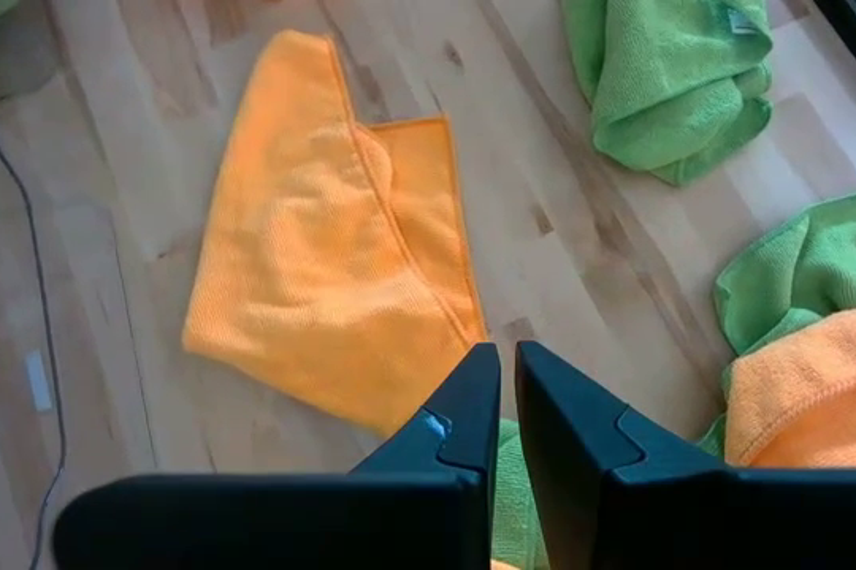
Q1. What is the full left/right, up/down, forward/back move of the jaws toward the lime green towel at 519,545?
1) right 1.6 cm, up 16.7 cm and forward 10.7 cm
2) right 1.6 cm, down 16.7 cm and forward 10.7 cm
A1. 2

Q2. Fingertips to the orange towel at 335,309: how far?
1) 46.2 cm
2) 22.3 cm
A2. 2

